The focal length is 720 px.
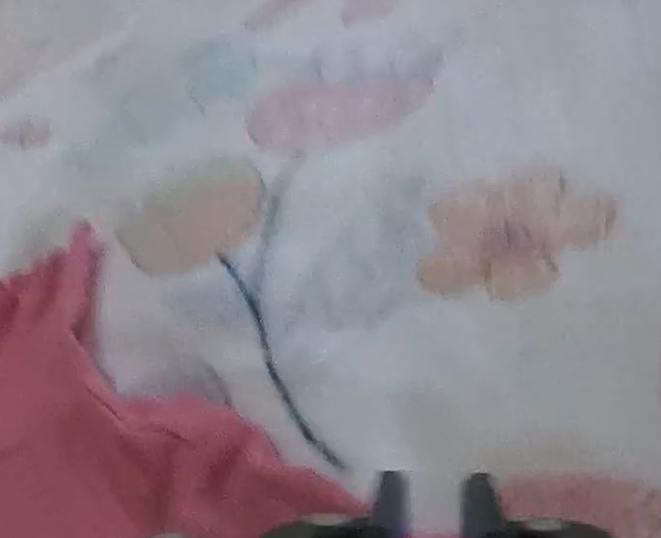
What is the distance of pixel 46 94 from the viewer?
0.654 m

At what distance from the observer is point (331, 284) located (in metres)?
0.281

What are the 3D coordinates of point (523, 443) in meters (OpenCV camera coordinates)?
(0.055, 0.050, 0.199)

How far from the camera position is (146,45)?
607 millimetres

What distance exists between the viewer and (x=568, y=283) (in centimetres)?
23.0

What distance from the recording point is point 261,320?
28.5cm

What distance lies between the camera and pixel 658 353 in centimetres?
19.5

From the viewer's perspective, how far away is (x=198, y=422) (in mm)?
259

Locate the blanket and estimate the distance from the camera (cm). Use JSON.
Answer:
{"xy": [633, 103], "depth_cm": 27.3}

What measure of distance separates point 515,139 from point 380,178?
0.061 m

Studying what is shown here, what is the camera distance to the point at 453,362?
232 millimetres

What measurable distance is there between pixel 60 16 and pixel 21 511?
84.4cm

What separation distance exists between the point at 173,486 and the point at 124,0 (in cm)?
69.9

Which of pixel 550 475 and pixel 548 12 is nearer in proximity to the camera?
pixel 550 475

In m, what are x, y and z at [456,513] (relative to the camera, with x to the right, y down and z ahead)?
(0.035, 0.069, 0.195)

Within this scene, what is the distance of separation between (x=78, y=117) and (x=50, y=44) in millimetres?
317

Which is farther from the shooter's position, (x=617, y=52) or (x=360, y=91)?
(x=360, y=91)

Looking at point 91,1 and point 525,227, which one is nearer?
point 525,227
